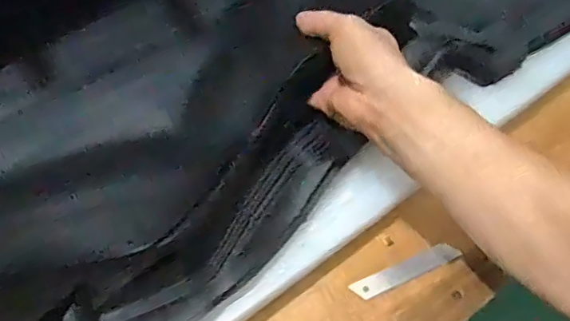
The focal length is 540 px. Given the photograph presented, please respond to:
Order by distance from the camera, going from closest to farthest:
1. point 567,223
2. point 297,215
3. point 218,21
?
point 567,223, point 297,215, point 218,21

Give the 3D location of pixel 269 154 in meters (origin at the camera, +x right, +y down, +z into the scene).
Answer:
(-0.013, -0.005, 0.436)

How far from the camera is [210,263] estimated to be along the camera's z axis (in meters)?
0.415

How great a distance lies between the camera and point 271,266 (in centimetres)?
43.0

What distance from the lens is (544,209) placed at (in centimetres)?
34.4

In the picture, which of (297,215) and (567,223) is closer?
(567,223)

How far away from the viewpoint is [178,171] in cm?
42.8

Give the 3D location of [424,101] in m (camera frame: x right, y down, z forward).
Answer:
(0.098, -0.042, 0.381)

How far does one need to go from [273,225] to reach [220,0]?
0.705 feet

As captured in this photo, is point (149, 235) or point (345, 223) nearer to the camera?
point (149, 235)

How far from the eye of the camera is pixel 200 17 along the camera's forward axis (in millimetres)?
488

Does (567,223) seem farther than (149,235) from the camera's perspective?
No

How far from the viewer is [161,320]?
1.305 ft

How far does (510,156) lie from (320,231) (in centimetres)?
15.9

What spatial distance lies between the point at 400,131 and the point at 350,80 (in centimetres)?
5.4

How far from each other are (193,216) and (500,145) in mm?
227

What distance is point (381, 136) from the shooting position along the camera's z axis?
15.62 inches

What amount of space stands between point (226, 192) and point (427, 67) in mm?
211

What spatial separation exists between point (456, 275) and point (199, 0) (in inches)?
12.92

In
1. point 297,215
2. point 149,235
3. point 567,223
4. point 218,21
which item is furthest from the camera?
point 218,21

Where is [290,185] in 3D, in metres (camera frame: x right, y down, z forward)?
(0.004, 0.020, 0.440)

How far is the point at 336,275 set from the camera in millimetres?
465

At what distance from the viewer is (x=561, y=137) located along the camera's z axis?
1.814ft
